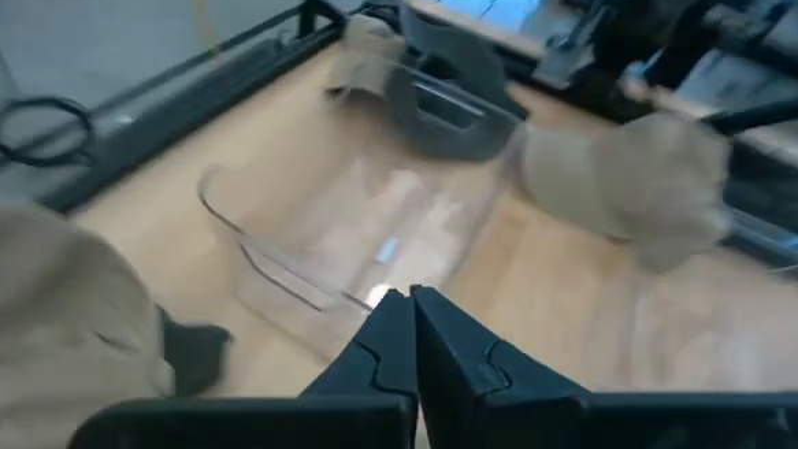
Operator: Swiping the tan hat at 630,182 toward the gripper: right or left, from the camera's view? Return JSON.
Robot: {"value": "left"}
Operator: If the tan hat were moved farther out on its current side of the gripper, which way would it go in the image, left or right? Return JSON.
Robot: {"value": "right"}
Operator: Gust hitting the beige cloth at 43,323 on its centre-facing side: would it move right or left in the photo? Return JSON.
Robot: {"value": "left"}
